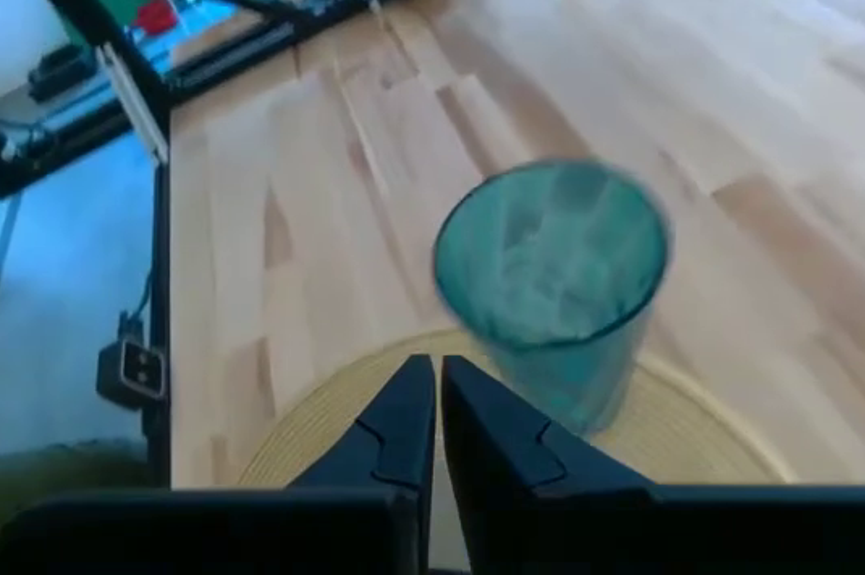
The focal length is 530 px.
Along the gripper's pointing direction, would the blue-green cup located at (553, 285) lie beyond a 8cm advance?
Yes.
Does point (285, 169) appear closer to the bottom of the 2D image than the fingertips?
No.
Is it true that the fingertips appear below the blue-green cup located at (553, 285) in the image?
Yes.
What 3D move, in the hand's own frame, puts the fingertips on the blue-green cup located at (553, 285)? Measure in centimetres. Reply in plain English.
Go 7.2cm right, 4.0cm down and 16.1cm forward.
